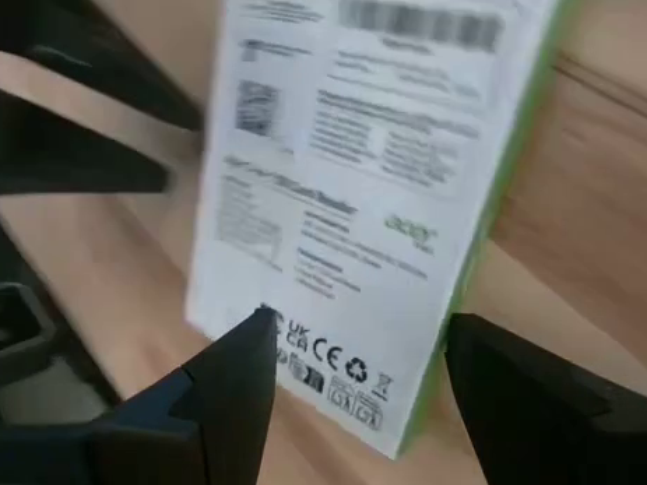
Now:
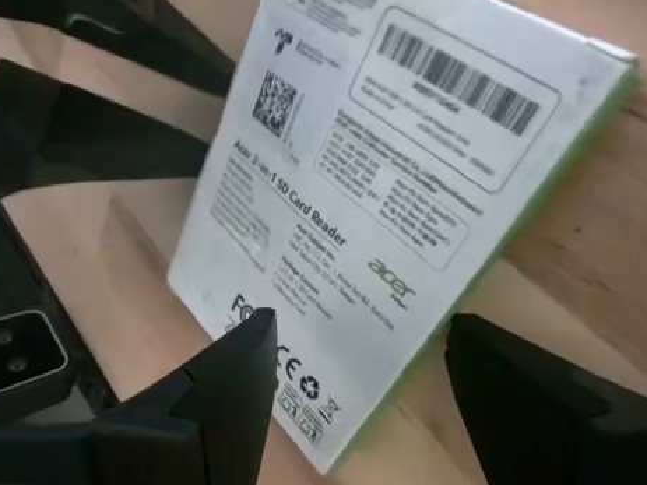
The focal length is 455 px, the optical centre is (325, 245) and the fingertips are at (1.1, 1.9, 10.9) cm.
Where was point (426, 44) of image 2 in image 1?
[382, 3]
